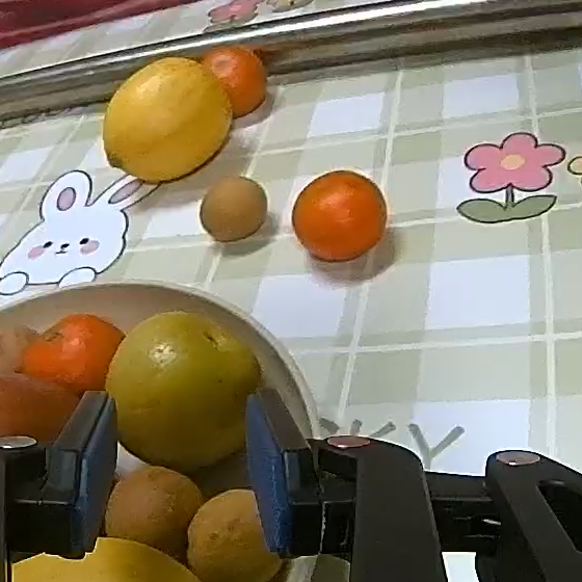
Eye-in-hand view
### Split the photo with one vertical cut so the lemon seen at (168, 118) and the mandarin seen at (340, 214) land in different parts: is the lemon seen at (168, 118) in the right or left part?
Left.

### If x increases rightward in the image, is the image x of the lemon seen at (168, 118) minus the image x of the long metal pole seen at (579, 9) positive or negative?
Negative.

